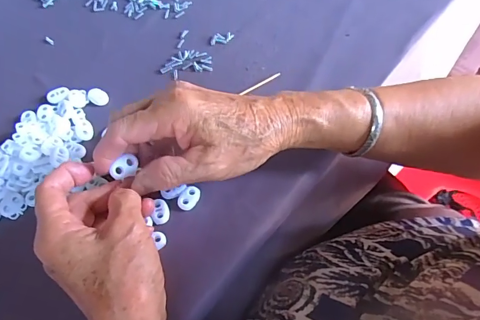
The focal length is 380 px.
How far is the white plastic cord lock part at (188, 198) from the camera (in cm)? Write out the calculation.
Edges: (196, 187), (181, 209)
True size ≈ 2.3 cm
Apparent size = √((196 − 181)² + (209 − 187)²) = 27 px
Depth = focal length × true size ÷ apparent size = 380 × 2.3 ÷ 27 = 32.4 cm
